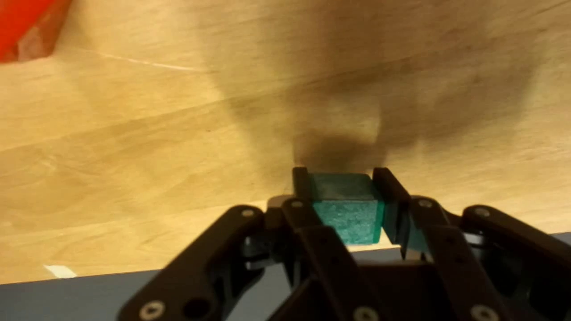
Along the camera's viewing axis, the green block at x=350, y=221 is one hundred fifty millimetres out.
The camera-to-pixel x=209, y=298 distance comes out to eighty-two millimetres.
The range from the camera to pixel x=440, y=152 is one hundred seventy-four millimetres.
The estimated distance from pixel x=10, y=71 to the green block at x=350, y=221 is one hundred seventy-seven millimetres.
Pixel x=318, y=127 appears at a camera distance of one hundred sixty-eight millimetres.
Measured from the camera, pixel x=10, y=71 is one hundred fifty-eight millimetres away.
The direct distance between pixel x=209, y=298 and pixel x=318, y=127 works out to one hundred seven millimetres.
